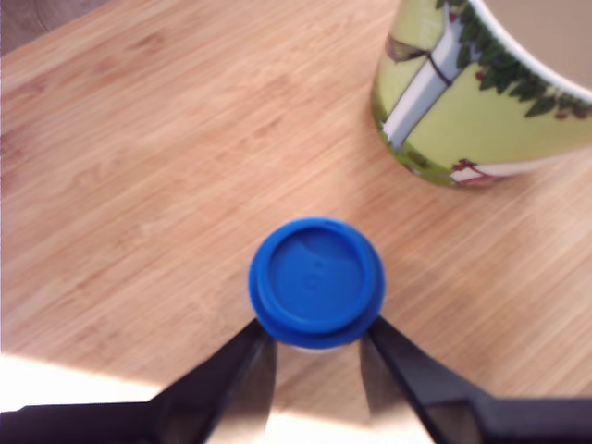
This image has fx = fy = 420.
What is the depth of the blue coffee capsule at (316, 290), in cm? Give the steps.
True size ≈ 3.1 cm
Edges: (316, 218), (316, 349)
Size in the image = 349 − 218 = 131 px
Distance from the camera = focal length × true size / size in the image = 420 × 3.1 / 131 = 9.9 cm
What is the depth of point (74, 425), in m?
0.06
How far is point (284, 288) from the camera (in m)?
0.10
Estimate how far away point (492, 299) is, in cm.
15.8
